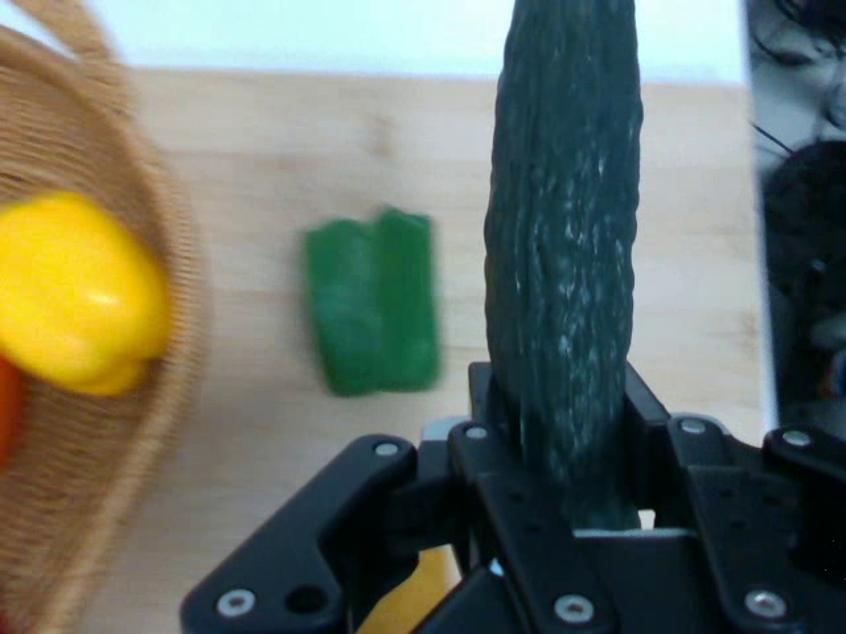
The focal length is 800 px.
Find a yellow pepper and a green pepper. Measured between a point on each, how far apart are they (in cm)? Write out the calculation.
Yellow pepper: at (83, 289), depth ~ 31.8 cm
Green pepper: at (368, 271), depth ~ 33.3 cm
Offset across the image ~ 11.1 cm
Depth offset = 33.3 - 31.8 = 1.5 cm
Distance = sqrt(offset across the image**2 + depth offset**2) = sqrt(11.1**2 + 1.5**2) = 11.2 cm
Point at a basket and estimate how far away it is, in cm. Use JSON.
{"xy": [86, 458], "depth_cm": 36.8}
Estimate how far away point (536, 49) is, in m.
0.165
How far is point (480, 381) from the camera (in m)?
0.184
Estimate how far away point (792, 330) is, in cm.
82.1
